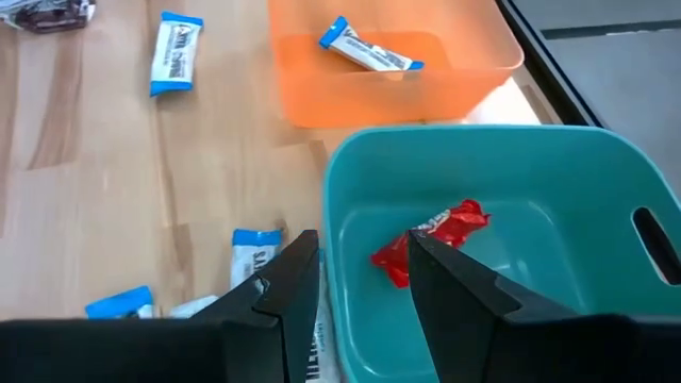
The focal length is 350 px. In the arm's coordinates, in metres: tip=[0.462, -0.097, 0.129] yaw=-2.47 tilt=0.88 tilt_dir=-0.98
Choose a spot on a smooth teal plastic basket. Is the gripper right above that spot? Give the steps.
Smooth teal plastic basket: at (596, 192)
Going straight down, the gripper lands at: (335, 318)
Error right in the image ≈ 0.175 m
Error up in the image ≈ 0.078 m
Image right, in the arm's axes = (cos(yaw), sin(yaw)) = (cos(-2.47), sin(-2.47)) = (-0.783, -0.622)
Image up, in the arm's axes = (-sin(yaw), cos(yaw)) = (0.622, -0.783)
Move = error right × image right + error up × image up = 0.175 × (-0.783, -0.622) + 0.078 × (0.622, -0.783) = (-0.089, -0.170) m
Goal = tip + move = (0.462, -0.097) + (-0.089, -0.170) = (0.373, -0.267) m
Length of the move = √((-0.089)² + (-0.170)²) = 0.192 m
Lined up (within 0.02 m)? 0.192 ≥ 0.02, so no
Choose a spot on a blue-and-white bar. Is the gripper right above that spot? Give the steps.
Blue-and-white bar: at (370, 52)
Going straight down, the gripper lands at: (335, 318)
Error right in the image ≈ 0.026 m
Error up in the image ≈ 0.219 m
Image right, in the arm's axes = (cos(yaw), sin(yaw)) = (cos(-2.47), sin(-2.47)) = (-0.783, -0.622)
Image up, in the arm's axes = (-sin(yaw), cos(yaw)) = (0.622, -0.783)
Move = error right × image right + error up × image up = 0.026 × (-0.783, -0.622) + 0.219 × (0.622, -0.783) = (0.116, -0.188) m
Goal = tip + move = (0.462, -0.097) + (0.116, -0.188) = (0.578, -0.285) m
Length of the move = √(0.116² + (-0.188)²) = 0.221 m
Lined up (within 0.02 m)? 0.221 ≥ 0.02, so no
